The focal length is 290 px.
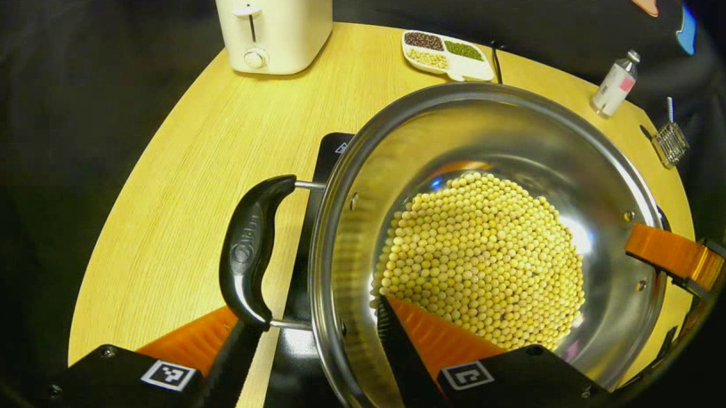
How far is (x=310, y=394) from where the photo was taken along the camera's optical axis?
156 millimetres

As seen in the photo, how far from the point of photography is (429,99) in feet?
0.47

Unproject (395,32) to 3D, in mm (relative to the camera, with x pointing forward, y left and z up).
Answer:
(408, -69, 332)

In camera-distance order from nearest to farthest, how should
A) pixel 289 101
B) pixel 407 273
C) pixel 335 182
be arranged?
pixel 335 182 → pixel 407 273 → pixel 289 101

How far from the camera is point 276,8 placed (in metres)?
0.22

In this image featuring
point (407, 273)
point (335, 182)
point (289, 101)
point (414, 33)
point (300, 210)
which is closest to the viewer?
point (335, 182)

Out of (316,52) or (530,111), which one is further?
(316,52)

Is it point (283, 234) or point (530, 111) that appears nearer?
point (530, 111)

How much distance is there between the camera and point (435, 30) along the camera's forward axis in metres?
0.50

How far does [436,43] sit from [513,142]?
0.29 meters

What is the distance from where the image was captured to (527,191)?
0.20m

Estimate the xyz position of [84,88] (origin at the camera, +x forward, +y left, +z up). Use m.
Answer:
(0.191, 0.335, 0.157)

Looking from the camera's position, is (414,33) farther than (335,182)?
Yes

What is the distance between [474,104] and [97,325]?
34.8 cm

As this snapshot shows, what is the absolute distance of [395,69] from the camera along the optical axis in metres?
0.34

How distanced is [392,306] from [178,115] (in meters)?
0.31

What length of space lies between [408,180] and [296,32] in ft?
0.75

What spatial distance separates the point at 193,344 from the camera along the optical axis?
0.09m

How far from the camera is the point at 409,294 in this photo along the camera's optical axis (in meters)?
0.17

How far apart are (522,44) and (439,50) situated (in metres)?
0.32

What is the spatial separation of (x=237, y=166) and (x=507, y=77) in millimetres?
417

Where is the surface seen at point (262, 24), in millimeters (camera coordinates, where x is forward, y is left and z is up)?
(232, 99, 217)

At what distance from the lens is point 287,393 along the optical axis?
0.15m
